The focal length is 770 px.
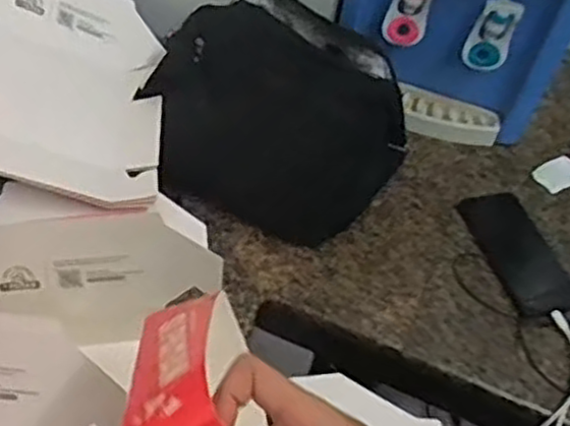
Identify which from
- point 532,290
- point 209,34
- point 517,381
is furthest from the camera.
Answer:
point 532,290

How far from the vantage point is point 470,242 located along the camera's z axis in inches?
37.11

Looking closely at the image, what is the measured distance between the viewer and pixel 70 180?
0.843 meters

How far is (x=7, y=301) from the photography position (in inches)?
28.42

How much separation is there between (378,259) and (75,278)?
1.193ft

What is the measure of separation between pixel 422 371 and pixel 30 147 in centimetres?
50.4

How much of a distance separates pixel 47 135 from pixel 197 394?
0.572 meters

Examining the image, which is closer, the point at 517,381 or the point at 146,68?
the point at 517,381

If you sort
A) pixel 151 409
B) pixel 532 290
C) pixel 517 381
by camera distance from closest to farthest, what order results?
pixel 151 409
pixel 517 381
pixel 532 290

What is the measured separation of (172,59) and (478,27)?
369 mm

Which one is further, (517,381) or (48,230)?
(517,381)

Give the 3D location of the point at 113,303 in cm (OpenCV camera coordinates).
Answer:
(-17.0, 9.0, 75.5)

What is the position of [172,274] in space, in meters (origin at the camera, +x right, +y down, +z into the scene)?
(-0.110, 0.060, 0.751)

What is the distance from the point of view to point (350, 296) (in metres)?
0.885

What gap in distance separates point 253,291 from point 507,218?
34.7 cm

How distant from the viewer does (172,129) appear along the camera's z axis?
0.924m

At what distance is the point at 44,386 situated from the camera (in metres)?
0.658

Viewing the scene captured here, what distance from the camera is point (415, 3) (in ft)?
3.090

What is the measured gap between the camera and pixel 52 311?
0.744 m

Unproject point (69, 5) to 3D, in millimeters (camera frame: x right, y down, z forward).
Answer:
(-286, -276, 989)

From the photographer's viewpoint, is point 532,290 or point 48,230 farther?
point 532,290

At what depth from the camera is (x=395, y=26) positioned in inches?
38.20

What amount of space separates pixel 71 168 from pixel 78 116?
8.5 cm
